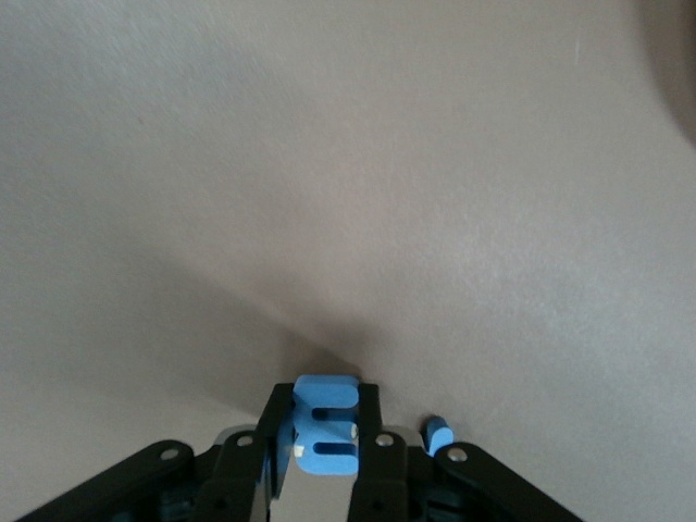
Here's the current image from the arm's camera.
<question>Tell me the distance from the camera to the blue letter @ (324, 425).</question>
<answer>Estimated at 0.144 m.</answer>
<question>Tell me the distance from the camera to the point at (456, 488).</question>
<answer>Estimated at 0.102 m.</answer>
<question>Tell me the distance from the camera to the point at (252, 149).</question>
<answer>Estimated at 0.143 m.</answer>
<question>Tell me the distance from the camera to the point at (164, 44).</question>
<answer>Estimated at 0.135 m.</answer>
<question>Tell me the distance from the camera to the point at (288, 79).</question>
<answer>Estimated at 0.139 m.</answer>
<question>Tell me the distance from the camera to the point at (151, 260).</question>
<answer>Estimated at 0.148 m.</answer>
